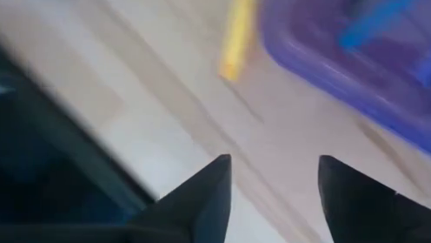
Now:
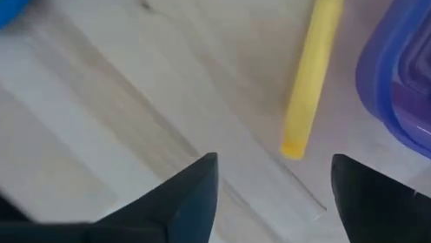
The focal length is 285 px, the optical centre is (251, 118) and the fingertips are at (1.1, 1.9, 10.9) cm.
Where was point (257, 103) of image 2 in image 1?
[213, 45]
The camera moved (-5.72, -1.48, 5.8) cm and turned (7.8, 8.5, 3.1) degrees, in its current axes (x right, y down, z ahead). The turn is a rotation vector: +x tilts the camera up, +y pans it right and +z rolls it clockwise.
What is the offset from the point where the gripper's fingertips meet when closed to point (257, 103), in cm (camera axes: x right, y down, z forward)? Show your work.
Match in image 1: (213, 45)
Lens distortion: small
With the camera's turn undone = (213, 45) rotated by (-7.8, -8.5, -3.1) degrees = (167, 87)
Parallax in x = 167 − 257 = -90 px
Pixels from centre = 167 − 251 = -84 px
Depth = (focal length × move right − pixels from centre × move ahead) ÷ parallax = (285 × (-5.72) − (-84) × 5.8) ÷ (-90) = (-1630.2 − (-487.2)) ÷ (-90) = -1143 ÷ (-90) = 12.7 cm
Right of the camera = (x − centre x) × depth ÷ focal length = (257 − 251) × 12.7 ÷ 285 = 0.3 cm
Down from the camera = (y − centre y) × depth ÷ focal length = (103 − 118) × 12.7 ÷ 285 = -0.7 cm
From the fingertips = (right, down, depth) − fingertips = (0.3, -0.7, 12.7) − (1.1, 1.9, 10.9) = (-0.8, -2.6, 1.8) cm
Would the fingertips close on that exact spot? no
